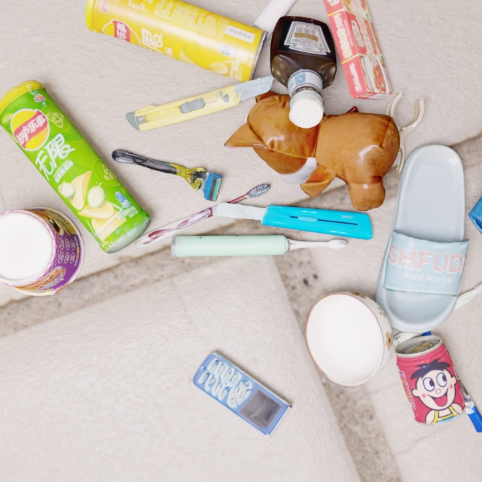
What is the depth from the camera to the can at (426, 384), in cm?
76.1
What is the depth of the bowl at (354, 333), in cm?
75.3
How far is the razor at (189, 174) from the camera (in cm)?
77.4
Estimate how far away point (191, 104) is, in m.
0.754
